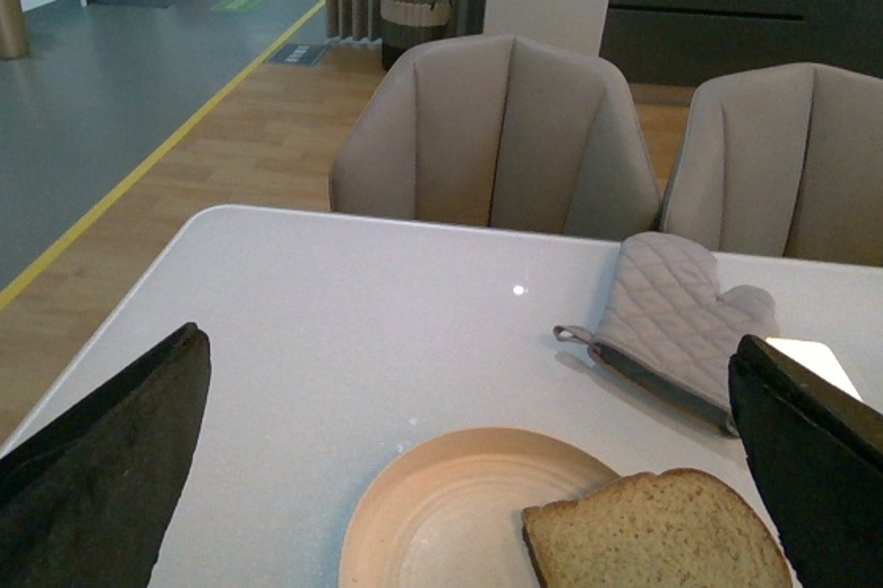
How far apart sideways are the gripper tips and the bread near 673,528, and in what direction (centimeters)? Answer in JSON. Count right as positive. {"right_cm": 16.5}
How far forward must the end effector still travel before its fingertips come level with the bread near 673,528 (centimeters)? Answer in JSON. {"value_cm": 17.4}
